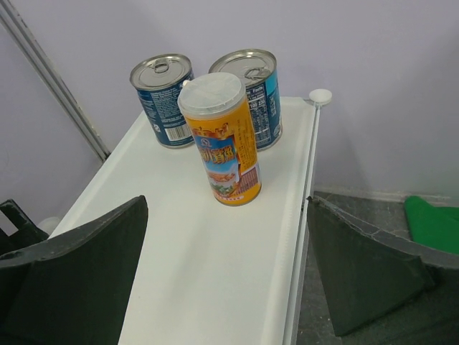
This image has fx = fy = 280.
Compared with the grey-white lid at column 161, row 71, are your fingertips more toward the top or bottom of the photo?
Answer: bottom
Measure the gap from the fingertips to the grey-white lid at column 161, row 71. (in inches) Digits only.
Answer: 11.6
